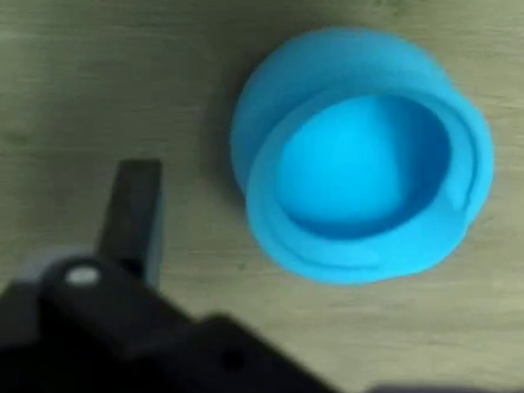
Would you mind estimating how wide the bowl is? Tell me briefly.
Roughly 0.100 m.
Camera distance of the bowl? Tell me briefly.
Around 0.367 m.
